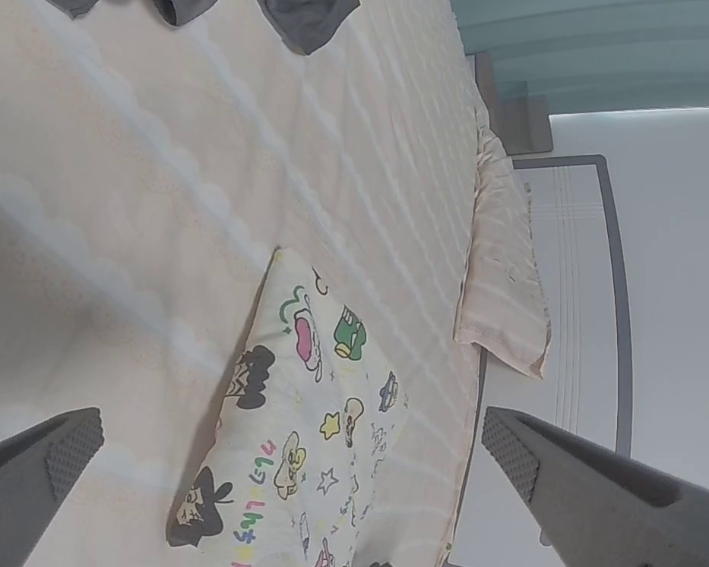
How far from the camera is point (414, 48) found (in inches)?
23.90

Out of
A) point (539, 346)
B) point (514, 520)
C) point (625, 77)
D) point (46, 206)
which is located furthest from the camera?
point (625, 77)

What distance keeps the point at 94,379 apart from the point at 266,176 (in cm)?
17.5

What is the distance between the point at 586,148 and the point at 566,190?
0.261m

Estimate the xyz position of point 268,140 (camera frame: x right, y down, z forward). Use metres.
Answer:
(-0.061, -0.104, 0.268)

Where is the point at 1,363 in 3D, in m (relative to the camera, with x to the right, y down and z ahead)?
(-0.138, 0.037, 0.119)

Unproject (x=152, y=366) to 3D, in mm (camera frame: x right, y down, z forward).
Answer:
(-106, 47, 192)

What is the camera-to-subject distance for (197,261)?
21.7cm

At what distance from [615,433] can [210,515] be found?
1.124 meters

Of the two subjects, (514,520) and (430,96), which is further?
(514,520)

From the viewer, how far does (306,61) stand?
30.7cm

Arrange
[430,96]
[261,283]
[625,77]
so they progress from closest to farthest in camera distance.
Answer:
[261,283] → [430,96] → [625,77]

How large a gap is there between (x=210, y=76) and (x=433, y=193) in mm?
523

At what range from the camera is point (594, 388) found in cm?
103.7

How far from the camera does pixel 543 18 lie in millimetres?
1247

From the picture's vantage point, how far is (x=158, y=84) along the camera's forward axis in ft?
0.587

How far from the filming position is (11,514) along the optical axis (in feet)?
0.163

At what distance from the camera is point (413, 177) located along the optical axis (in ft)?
1.889

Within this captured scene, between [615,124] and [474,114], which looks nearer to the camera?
[474,114]

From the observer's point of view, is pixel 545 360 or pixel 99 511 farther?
pixel 545 360

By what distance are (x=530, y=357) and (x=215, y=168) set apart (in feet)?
3.520

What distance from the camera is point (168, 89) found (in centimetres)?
18.5
